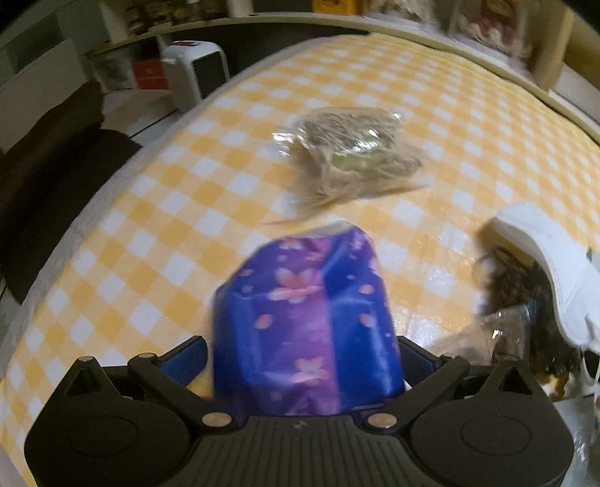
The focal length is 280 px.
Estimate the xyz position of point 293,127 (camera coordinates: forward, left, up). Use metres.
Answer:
(0.225, 0.005, 0.129)

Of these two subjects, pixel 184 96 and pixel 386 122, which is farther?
pixel 184 96

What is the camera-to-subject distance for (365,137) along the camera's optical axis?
174 mm

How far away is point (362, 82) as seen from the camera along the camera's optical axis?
0.863 feet

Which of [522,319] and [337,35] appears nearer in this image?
[522,319]

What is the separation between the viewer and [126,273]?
0.17 m

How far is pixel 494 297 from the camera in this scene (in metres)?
0.17

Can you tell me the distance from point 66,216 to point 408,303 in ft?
1.69

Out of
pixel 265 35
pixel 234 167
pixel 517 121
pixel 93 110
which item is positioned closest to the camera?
pixel 234 167

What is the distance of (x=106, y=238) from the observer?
0.18 metres

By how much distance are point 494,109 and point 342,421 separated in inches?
15.78

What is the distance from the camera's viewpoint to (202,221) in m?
0.19

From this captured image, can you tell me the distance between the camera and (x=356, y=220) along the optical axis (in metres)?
0.19

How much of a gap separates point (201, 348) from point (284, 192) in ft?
0.41

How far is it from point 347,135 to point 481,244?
5.09 inches

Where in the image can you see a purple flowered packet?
(306, 318)

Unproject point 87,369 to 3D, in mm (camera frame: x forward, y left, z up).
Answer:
(73, 74, -34)

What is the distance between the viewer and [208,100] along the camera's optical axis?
262 millimetres
